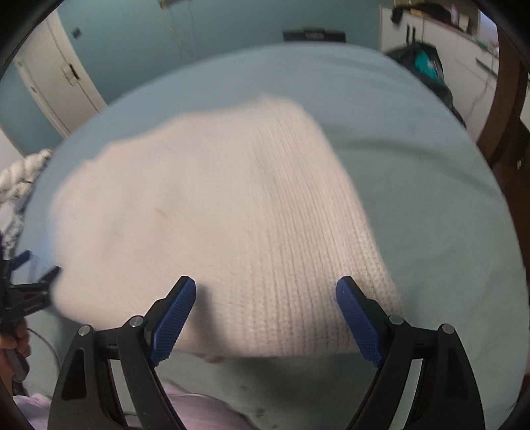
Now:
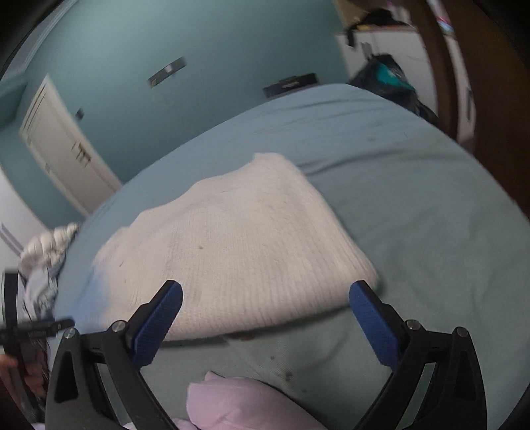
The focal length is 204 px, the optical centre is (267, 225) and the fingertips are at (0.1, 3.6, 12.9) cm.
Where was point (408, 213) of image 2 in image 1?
[436, 240]
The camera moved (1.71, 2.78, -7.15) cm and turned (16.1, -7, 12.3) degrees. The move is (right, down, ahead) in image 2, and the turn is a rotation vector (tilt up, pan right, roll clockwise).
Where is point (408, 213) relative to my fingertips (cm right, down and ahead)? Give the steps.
Match in image 1: (436, 240)
Lens distortion: too large to triangulate
Estimated depth ≈ 17.6 cm
Right of the camera ≈ 14.8 cm
Down from the camera ≈ -1.3 cm
Offset = (right, down, depth) - fingertips = (14.8, -1.3, 17.6) - (0.1, 3.6, 12.9) = (14.7, -4.9, 4.7) cm
If I closed now, would that point be between the fingertips? no
